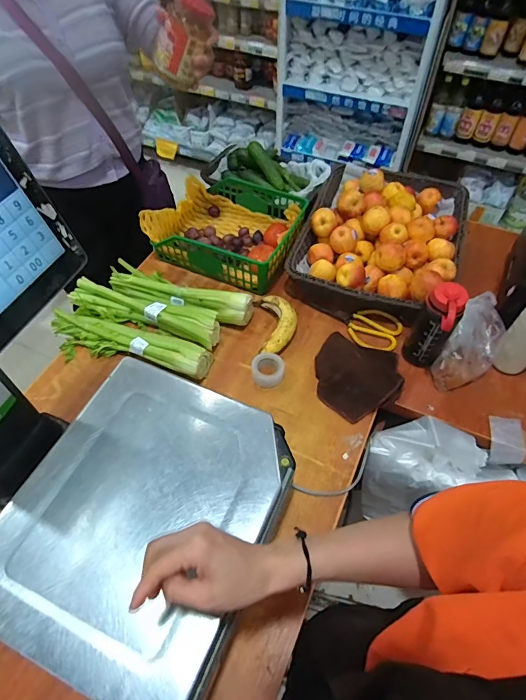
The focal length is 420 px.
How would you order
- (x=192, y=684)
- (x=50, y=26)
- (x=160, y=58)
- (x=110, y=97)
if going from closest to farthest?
(x=192, y=684) < (x=160, y=58) < (x=50, y=26) < (x=110, y=97)

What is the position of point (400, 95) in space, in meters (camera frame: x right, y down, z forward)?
(0.604, -1.119, 1.872)

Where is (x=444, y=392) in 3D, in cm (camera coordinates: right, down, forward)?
(33.4, 8.1, 76.5)

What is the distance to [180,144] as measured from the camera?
8.605ft

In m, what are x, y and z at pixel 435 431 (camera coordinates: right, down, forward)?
(0.304, 0.145, 0.730)

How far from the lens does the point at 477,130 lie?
6.345ft

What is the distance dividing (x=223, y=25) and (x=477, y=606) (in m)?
2.58

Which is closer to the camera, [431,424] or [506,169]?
[431,424]

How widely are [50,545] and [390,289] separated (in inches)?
27.76

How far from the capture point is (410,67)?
5.709ft

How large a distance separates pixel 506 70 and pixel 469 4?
0.933 feet

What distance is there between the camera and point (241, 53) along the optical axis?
215.1cm

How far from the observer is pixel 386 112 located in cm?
185.4

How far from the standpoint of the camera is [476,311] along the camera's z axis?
735 mm

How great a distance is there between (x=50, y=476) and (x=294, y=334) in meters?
0.50

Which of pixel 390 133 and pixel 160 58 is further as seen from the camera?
pixel 390 133

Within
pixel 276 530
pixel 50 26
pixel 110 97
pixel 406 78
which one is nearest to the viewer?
pixel 276 530

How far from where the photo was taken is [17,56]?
34.23 inches

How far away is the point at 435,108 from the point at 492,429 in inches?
69.60

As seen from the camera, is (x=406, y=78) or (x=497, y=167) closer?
(x=406, y=78)

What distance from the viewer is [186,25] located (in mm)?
687

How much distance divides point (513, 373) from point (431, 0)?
1.52m

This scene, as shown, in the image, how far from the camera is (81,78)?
926 millimetres
